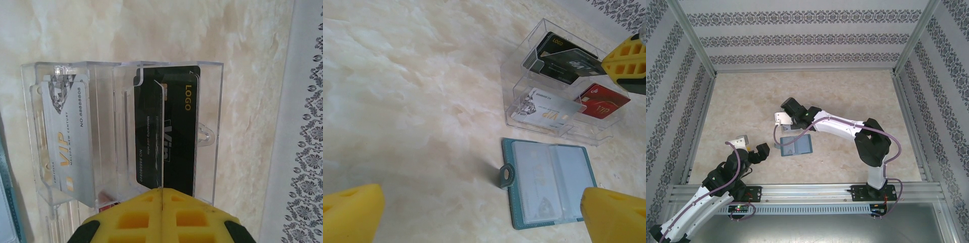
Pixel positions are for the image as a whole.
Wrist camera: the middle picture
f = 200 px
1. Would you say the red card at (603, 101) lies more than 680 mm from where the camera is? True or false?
False.
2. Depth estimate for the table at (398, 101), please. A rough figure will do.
210 mm.
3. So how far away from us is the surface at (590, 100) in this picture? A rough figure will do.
303 mm.
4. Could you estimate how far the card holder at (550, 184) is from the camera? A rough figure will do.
248 mm.
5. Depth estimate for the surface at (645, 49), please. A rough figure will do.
188 mm.
